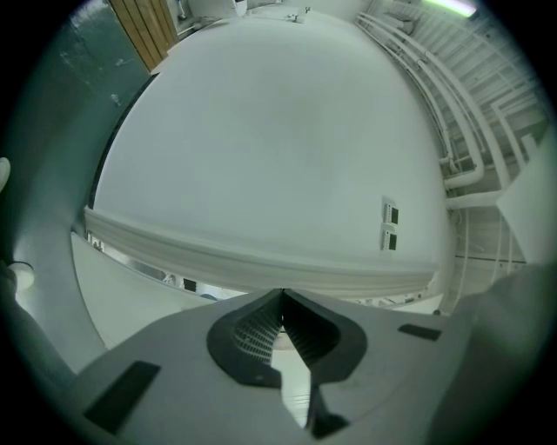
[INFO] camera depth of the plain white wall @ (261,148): 47.5 cm.
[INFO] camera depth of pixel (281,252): 47.2 cm.
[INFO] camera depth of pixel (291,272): 46.9 cm.
